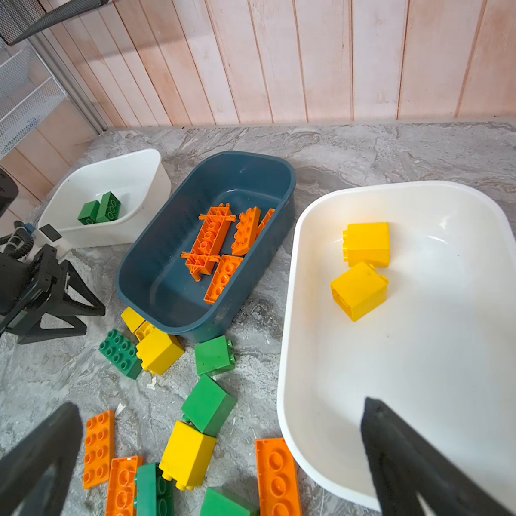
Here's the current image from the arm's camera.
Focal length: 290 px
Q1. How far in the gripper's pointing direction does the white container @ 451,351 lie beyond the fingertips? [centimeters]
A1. 12.0

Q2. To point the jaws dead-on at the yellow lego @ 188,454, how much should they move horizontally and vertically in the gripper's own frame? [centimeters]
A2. left by 2.4, then down by 17.8

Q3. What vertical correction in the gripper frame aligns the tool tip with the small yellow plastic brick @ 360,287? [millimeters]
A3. down by 64

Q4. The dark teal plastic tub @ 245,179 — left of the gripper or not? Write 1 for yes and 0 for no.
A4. 0

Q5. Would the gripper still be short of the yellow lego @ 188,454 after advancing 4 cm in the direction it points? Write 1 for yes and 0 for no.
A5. 1

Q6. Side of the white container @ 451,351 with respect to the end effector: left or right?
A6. right

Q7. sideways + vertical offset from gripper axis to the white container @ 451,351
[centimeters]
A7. right by 20.1, then down by 9.4

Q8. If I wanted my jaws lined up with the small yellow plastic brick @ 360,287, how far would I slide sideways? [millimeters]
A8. right by 137

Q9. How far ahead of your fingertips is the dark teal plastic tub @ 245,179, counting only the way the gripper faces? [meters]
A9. 0.372

